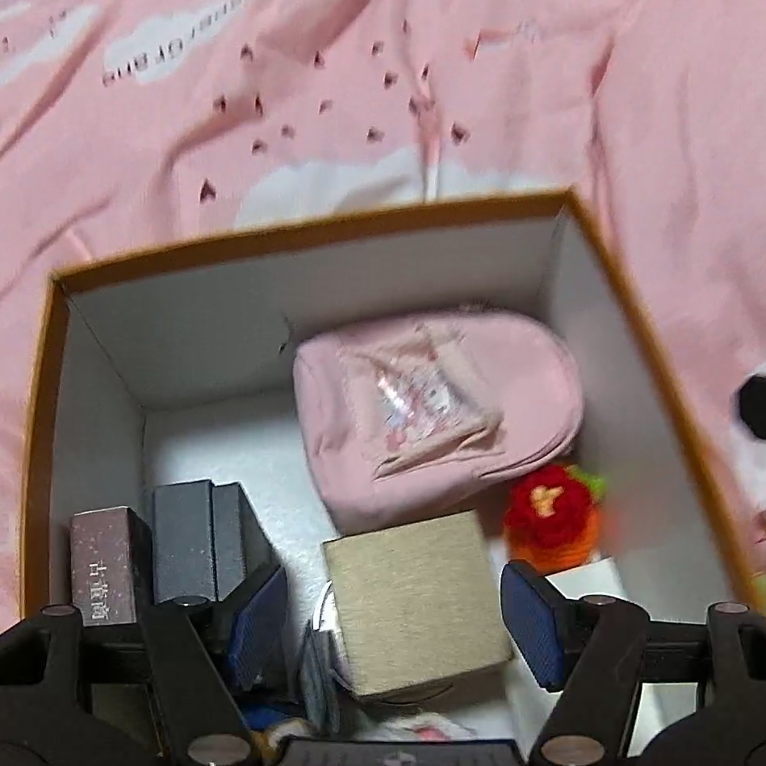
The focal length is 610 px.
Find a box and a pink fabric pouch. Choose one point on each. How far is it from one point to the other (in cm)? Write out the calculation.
Box: pixel (163, 353), depth ~ 26.3 cm
Pink fabric pouch: pixel (419, 412), depth ~ 24.8 cm
Gap across the image ~ 12.0 cm
Depth gap = 26.3 - 24.8 = 1.5 cm
Distance = sqrt(gap across the image**2 + depth gap**2) = sqrt(12.0**2 + 1.5**2) = 12.1 cm
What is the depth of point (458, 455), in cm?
23.8
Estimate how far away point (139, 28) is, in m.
0.46
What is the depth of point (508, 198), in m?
0.23
